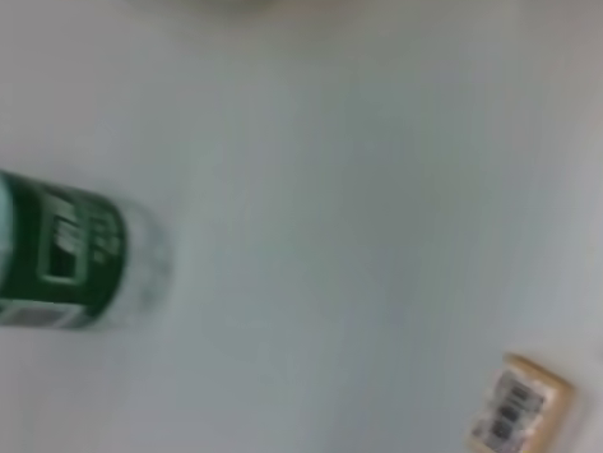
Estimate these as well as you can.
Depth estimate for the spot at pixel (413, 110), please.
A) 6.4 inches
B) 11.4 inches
B
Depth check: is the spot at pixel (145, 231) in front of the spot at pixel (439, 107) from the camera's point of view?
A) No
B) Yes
A
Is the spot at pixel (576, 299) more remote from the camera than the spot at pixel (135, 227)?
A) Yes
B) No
B
